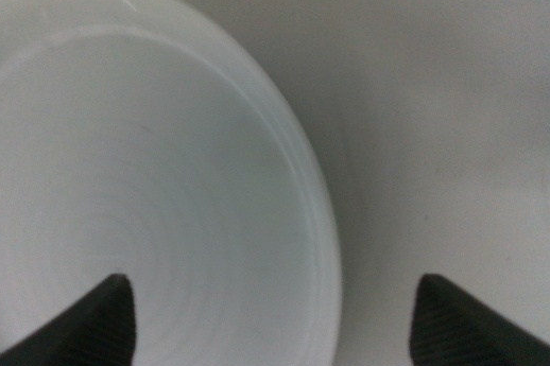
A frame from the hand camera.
To aim the TCP right at the white bowl at (112,156), is that up or down in the image?
Answer: up
Along the gripper's pointing direction, how far is the fingertip plane from the white bowl at (112,156), in millimetres? Just the number.
Answer: 77
The white bowl at (112,156) left of the gripper? (Y/N)
Answer: Y
